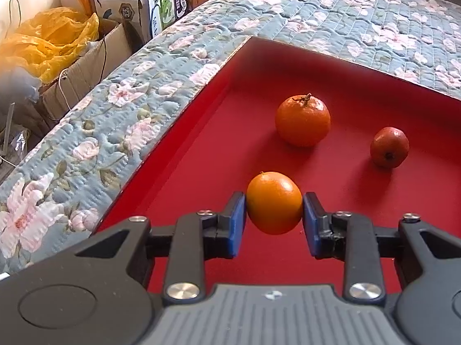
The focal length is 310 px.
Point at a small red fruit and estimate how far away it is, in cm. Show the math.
Position in the image: (389, 147)
Endpoints: (374, 163), (404, 133)
Apparent span = √((404 - 374)² + (163 - 133)²) = 42 px
Real span ≈ 3.2 cm
Distance from the camera = focal length × real span / apparent span = 310 × 3.2 / 42 = 23.6 cm
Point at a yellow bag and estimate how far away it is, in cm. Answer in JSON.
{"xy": [48, 42], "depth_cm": 75.0}
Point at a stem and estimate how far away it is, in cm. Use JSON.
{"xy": [308, 98], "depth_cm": 22.0}
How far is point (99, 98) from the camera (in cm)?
26.3
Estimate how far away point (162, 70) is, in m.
0.294
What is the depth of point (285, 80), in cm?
29.0
